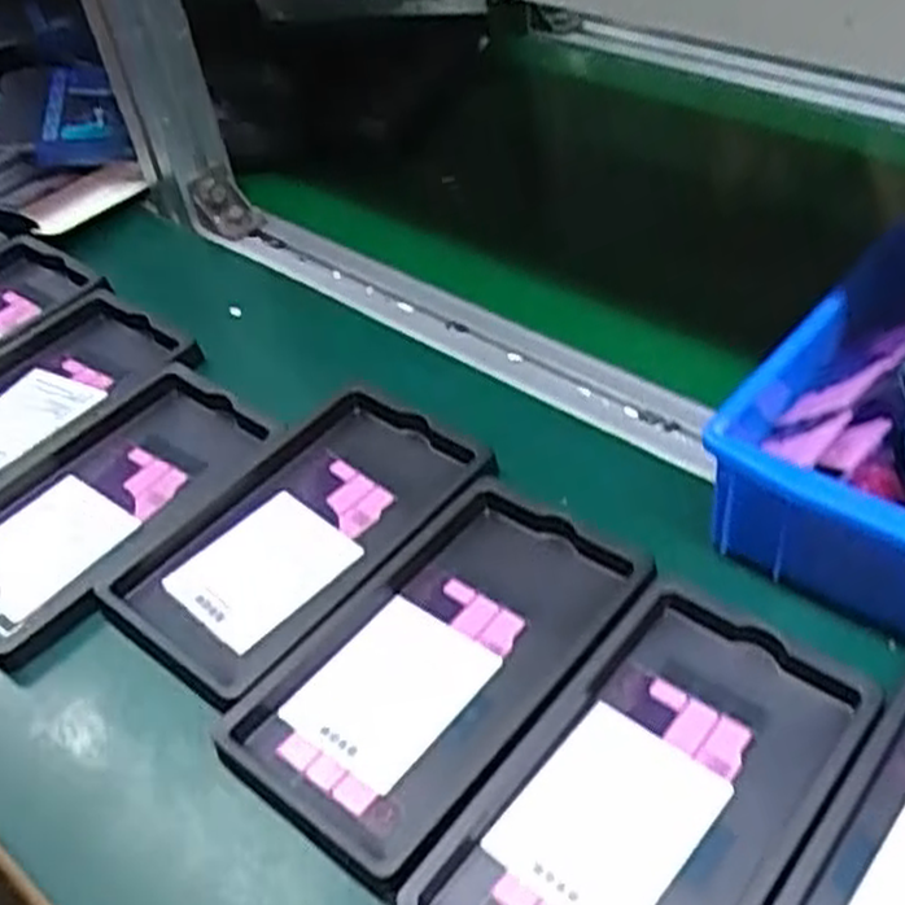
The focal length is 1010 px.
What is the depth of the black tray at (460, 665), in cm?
38.3
